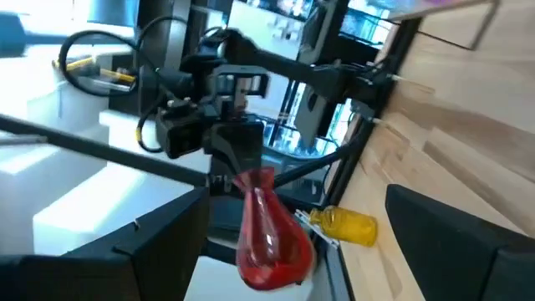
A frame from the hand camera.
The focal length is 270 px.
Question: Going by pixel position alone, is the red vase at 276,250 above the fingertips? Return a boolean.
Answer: False.

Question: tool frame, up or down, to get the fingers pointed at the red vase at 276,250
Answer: Down.

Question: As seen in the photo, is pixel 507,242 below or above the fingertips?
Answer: Below.

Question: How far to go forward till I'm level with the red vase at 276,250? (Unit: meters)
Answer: 0.089 m.

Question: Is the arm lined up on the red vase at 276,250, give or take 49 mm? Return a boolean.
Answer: False

